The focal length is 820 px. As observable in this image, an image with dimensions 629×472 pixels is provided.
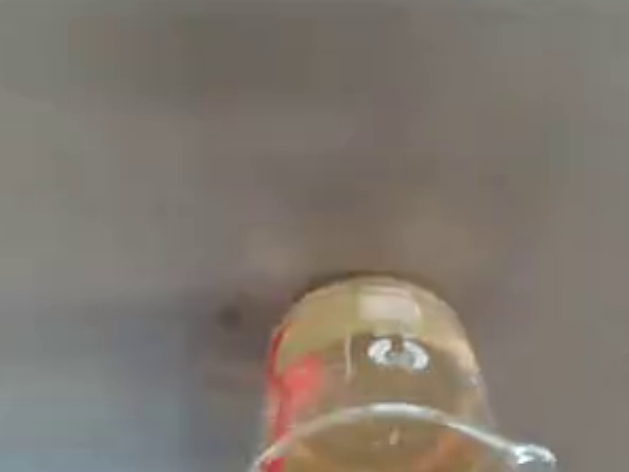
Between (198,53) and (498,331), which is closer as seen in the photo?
(198,53)

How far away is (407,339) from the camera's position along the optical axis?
0.753ft

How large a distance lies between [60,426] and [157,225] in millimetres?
88

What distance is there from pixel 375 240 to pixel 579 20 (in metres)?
0.090

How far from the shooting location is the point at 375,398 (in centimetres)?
21.4

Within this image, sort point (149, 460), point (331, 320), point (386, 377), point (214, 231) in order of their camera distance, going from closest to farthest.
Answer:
1. point (386, 377)
2. point (331, 320)
3. point (214, 231)
4. point (149, 460)

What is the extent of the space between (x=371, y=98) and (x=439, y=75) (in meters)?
0.021

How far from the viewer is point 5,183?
0.844 ft

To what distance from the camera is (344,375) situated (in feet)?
0.724

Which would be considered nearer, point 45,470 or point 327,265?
point 327,265

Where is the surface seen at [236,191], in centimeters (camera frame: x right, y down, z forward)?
(-2.5, -1.4, 26.1)

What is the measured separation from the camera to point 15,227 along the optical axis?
263 millimetres

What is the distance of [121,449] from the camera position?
0.974ft

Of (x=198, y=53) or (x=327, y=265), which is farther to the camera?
(x=327, y=265)

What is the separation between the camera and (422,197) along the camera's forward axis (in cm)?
26.5

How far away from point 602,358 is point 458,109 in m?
0.108

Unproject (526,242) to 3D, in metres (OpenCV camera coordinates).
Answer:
(0.070, 0.002, 0.273)

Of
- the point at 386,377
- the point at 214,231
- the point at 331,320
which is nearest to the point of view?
the point at 386,377

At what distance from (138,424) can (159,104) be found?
11.7cm

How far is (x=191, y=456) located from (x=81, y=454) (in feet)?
0.133

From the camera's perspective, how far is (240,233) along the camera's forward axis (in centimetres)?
26.7

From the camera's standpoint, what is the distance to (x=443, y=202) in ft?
0.872

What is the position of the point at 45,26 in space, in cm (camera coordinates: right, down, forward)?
(-7.7, -6.0, 24.0)
